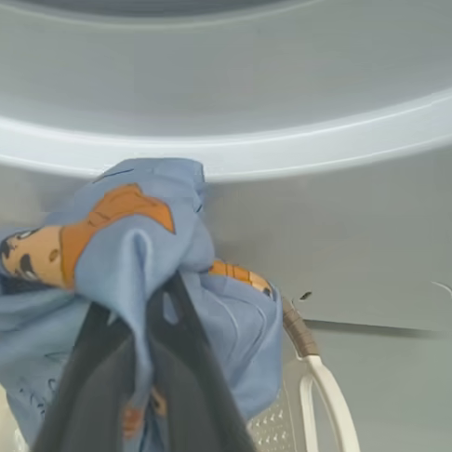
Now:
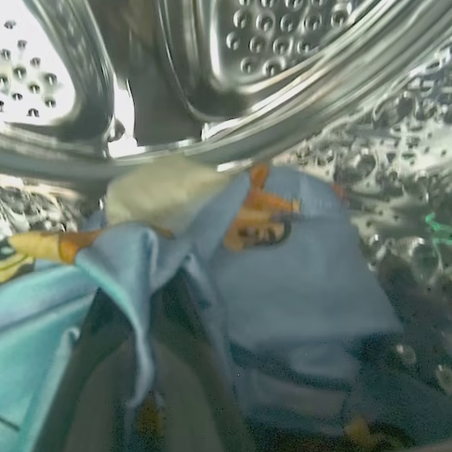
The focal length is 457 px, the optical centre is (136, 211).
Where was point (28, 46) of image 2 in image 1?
out of view
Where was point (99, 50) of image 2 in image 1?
out of view
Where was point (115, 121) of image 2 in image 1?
out of view
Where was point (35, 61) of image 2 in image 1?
out of view
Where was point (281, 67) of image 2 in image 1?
out of view
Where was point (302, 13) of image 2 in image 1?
out of view
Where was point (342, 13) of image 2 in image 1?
out of view
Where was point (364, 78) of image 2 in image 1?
out of view
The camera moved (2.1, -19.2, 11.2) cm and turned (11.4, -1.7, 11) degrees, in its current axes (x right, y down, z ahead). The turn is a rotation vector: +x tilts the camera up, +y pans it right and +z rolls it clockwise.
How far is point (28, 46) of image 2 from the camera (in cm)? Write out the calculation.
In image 1: out of view, so can't triangulate
Depth by eye ≈ 32.1 cm
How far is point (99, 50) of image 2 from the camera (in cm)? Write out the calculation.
In image 1: out of view, so can't triangulate
Depth by eye ≈ 31.8 cm
